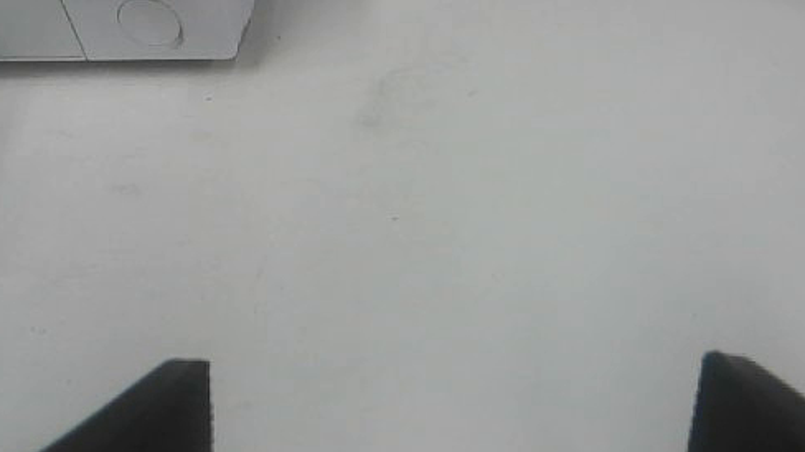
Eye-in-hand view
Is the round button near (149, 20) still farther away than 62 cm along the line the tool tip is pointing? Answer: Nope.
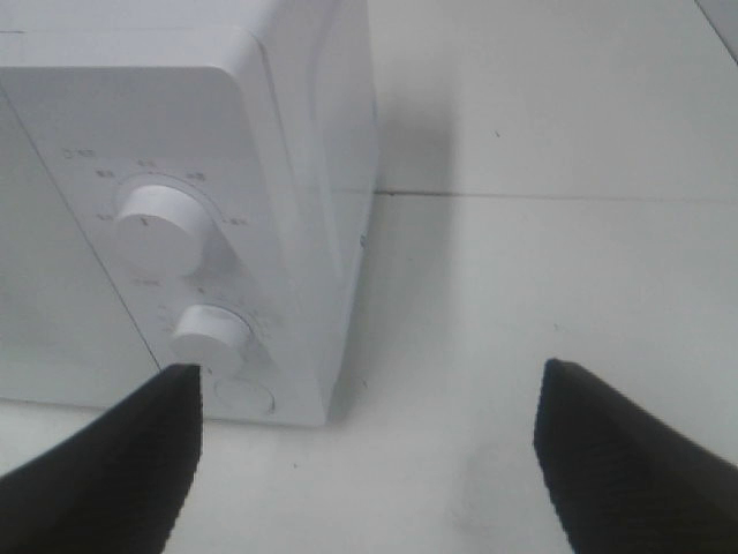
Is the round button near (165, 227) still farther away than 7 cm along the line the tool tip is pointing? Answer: Yep.
